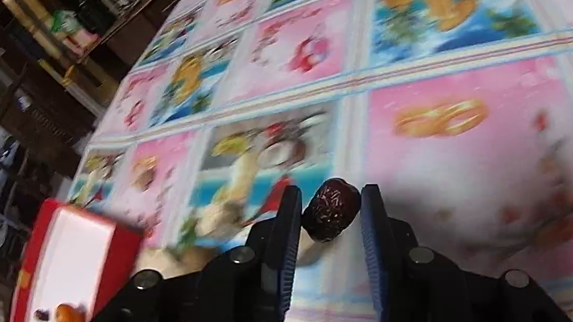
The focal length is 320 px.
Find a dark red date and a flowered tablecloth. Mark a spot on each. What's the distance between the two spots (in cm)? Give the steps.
Dark red date: at (331, 212), depth ~ 11.6 cm
Flowered tablecloth: at (461, 138), depth ~ 15.8 cm
Offset in the image plane ~ 7.4 cm
Depth offset = 15.8 - 11.6 = 4.2 cm
Straight-line distance = sqrt(offset in the image plane**2 + depth offset**2) = sqrt(7.4**2 + 4.2**2) = 8.5 cm
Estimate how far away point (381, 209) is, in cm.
10.0
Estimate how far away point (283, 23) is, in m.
0.330
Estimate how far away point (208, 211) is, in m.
0.211
